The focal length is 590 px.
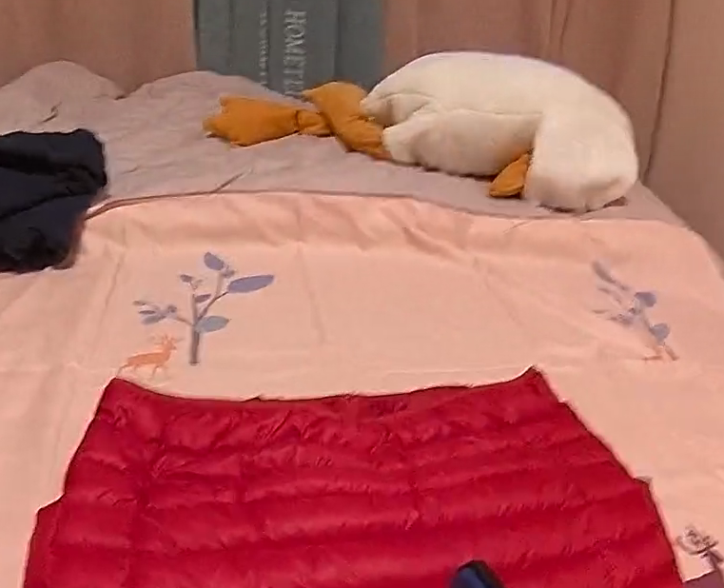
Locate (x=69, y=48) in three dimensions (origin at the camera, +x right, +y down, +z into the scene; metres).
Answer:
(-0.681, -0.659, 1.267)

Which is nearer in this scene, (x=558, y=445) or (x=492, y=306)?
(x=558, y=445)

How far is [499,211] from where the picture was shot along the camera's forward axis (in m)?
0.870

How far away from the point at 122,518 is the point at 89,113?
3.578 feet

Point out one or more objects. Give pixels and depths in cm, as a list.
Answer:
- white goose plush (500, 129): 90.7 cm
- pink bedspread (405, 301): 71.2 cm
- crumpled navy garment (1, 201): 64.4 cm

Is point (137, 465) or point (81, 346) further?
point (81, 346)

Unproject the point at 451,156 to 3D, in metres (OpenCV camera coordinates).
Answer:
(0.155, -0.229, 0.958)

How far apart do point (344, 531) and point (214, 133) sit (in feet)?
2.918

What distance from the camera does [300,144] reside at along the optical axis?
988 mm

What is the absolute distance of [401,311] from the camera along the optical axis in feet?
2.256

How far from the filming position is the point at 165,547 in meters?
0.289

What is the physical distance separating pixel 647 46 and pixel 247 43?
109.4cm

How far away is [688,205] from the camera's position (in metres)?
1.480

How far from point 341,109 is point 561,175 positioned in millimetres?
411

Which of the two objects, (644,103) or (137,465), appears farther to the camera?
(644,103)

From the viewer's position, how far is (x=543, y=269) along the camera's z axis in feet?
2.722

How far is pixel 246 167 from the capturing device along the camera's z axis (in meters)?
0.863

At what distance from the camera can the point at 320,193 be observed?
791 mm
